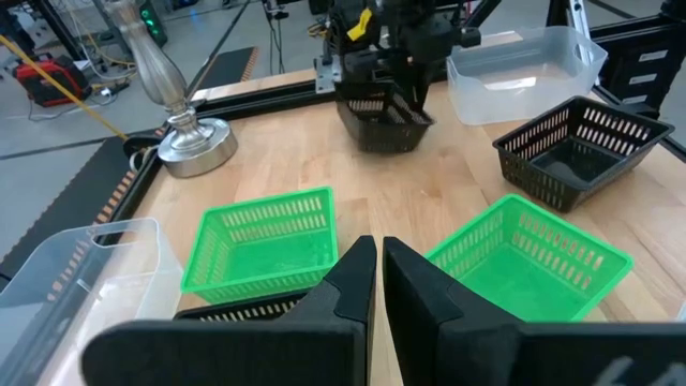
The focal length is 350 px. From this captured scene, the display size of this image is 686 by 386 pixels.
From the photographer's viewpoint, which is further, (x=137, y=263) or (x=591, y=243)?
(x=137, y=263)

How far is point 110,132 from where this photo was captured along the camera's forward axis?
268.4 cm

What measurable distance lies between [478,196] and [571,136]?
0.556ft

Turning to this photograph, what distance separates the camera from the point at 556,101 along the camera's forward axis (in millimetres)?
489

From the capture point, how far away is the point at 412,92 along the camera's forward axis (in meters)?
0.488

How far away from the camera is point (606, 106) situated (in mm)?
415

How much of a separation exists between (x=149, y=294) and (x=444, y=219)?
31.4cm

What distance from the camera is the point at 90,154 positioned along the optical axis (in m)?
2.483

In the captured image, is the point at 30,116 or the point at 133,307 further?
the point at 30,116

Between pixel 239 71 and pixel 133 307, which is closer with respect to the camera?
pixel 133 307

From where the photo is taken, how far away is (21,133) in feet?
9.798

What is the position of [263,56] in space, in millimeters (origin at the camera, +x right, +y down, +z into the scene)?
(-779, -1320, 3258)

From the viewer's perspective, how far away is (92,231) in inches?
14.78

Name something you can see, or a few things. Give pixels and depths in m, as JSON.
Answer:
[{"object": "table", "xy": [377, 180], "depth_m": 0.470}]

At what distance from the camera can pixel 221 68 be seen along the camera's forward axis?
3217mm

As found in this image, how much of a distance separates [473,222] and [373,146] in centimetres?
20.3

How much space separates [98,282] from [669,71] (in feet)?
3.251

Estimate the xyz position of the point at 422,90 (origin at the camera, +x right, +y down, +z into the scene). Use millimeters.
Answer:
(108, -149, 487)
